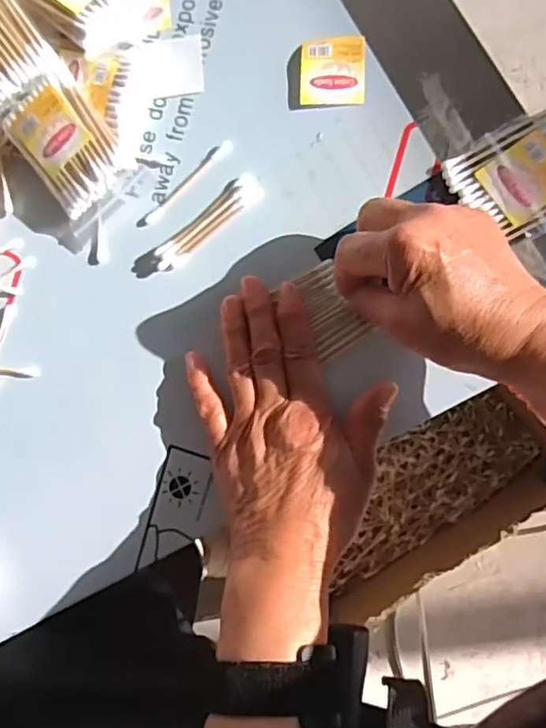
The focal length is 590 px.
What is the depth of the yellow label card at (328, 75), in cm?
37.3
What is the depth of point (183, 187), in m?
0.386
